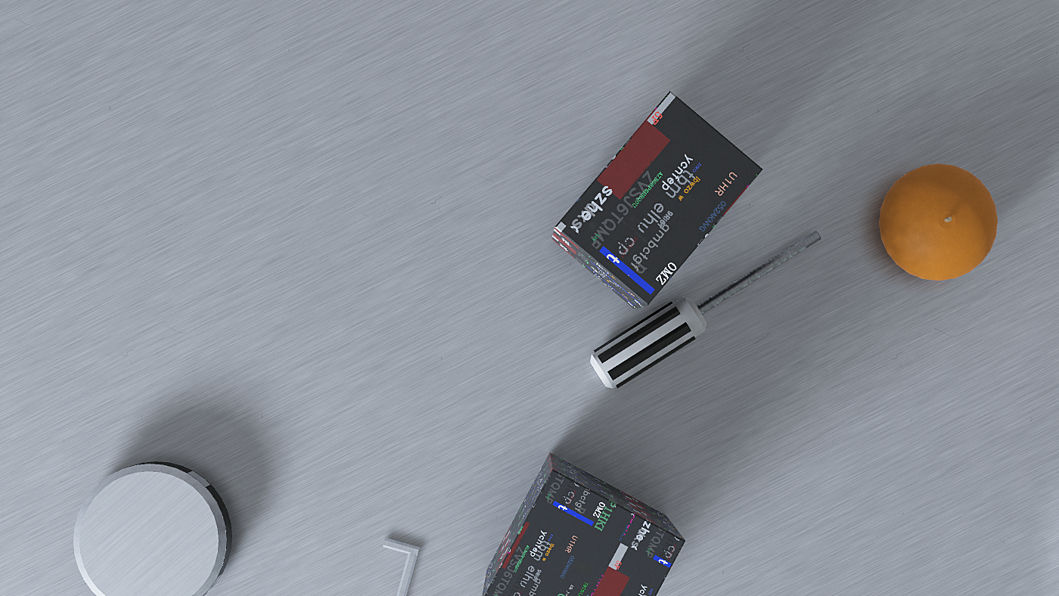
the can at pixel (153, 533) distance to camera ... 144 cm.
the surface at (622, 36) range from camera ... 148 cm.
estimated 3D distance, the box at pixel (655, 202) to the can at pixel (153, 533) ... 35 cm.
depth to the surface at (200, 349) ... 148 cm.
